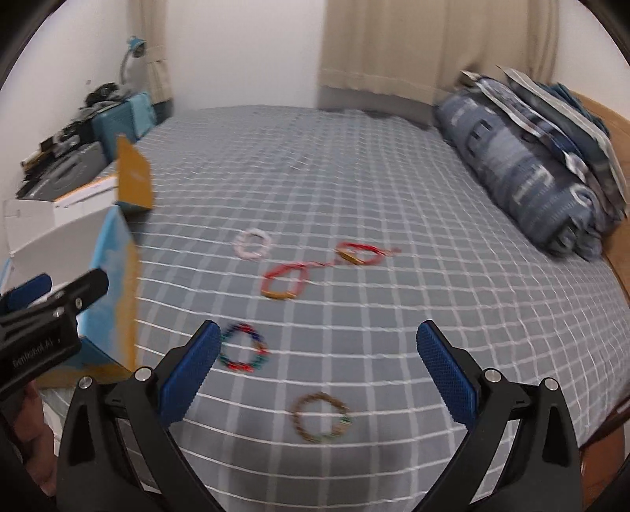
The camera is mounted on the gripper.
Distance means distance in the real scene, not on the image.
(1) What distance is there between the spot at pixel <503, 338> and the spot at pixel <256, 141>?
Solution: I get 92.0 cm.
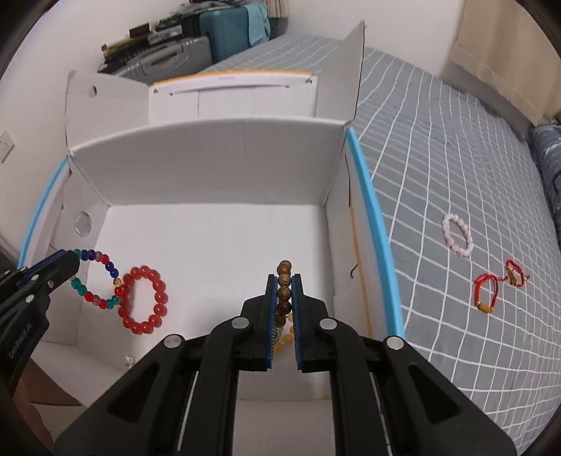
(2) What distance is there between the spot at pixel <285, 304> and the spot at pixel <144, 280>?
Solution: I get 18.4 cm.
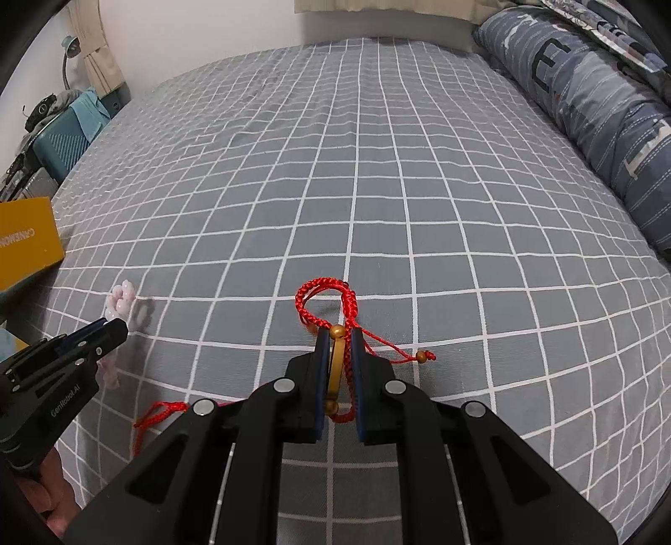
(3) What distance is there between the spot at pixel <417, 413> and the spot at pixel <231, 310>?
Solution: I get 15.5 cm.
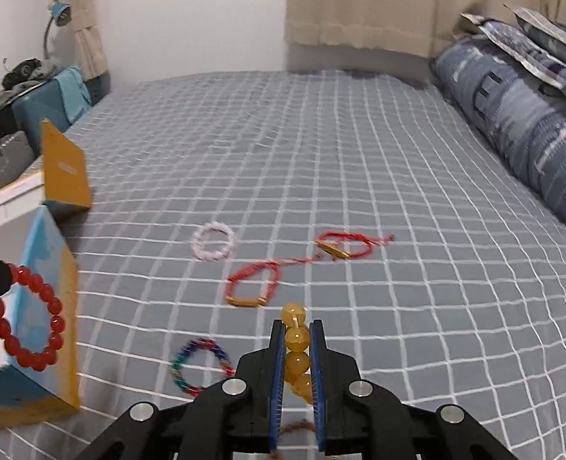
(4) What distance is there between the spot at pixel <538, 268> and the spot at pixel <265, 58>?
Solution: I get 114.3 cm.
